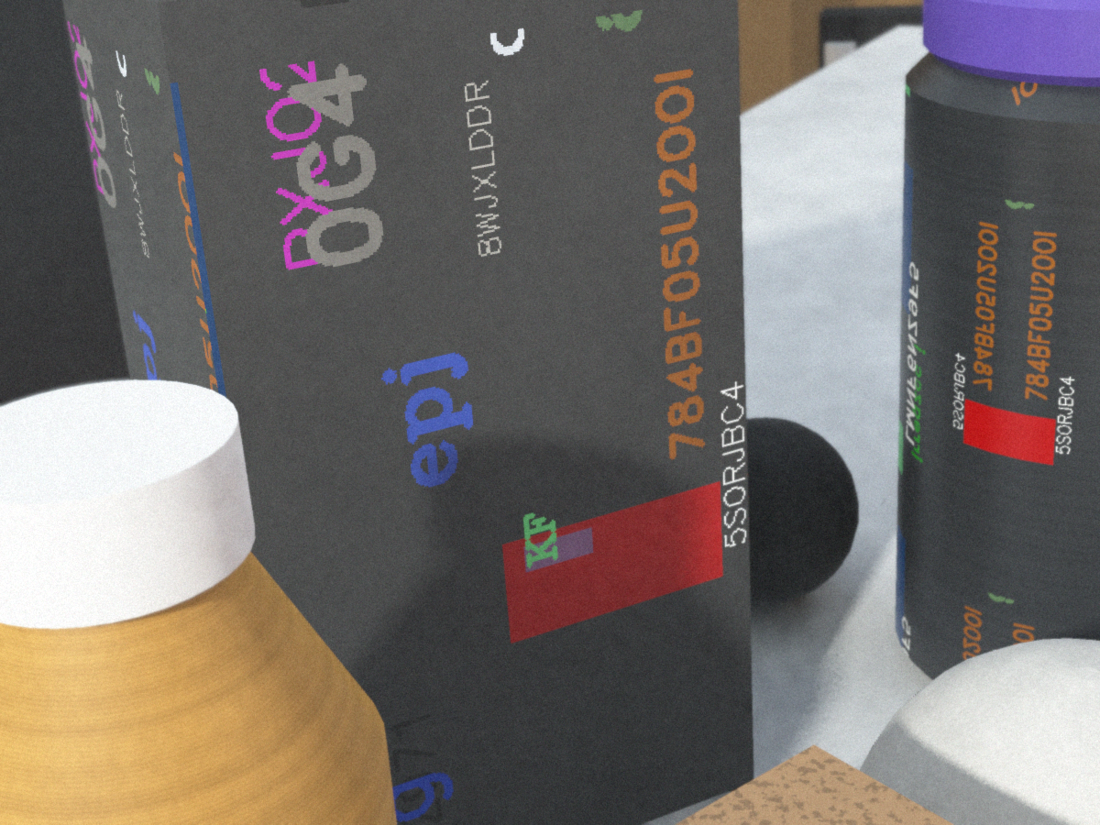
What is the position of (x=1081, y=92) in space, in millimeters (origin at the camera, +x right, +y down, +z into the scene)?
(89, -54, 277)

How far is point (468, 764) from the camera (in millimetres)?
286

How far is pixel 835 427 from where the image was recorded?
471 mm

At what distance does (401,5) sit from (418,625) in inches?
3.94

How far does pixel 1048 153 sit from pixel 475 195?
100mm

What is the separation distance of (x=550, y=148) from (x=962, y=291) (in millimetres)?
90

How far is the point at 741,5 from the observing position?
2841 mm

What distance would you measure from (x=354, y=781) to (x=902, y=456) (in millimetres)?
191

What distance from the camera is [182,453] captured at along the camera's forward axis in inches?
6.25

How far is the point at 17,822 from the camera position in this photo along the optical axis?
158mm

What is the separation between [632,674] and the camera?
0.972 ft

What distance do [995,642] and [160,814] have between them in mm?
205

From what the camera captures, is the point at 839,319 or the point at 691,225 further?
the point at 839,319

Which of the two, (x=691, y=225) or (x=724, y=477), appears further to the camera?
(x=724, y=477)

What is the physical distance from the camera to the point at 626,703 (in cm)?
29.8

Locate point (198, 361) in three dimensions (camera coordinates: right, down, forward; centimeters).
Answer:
(-5.3, -0.8, 25.0)

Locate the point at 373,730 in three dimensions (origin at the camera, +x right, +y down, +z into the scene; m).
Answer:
(-0.019, 0.035, 0.180)

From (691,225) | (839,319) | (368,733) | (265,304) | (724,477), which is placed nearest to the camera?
(368,733)

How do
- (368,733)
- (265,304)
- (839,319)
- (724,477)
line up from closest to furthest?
(368,733) < (265,304) < (724,477) < (839,319)

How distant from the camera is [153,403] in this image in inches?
6.73

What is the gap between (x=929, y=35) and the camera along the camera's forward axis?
30.1 cm

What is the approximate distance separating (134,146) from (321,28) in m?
0.04

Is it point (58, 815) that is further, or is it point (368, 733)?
point (368, 733)
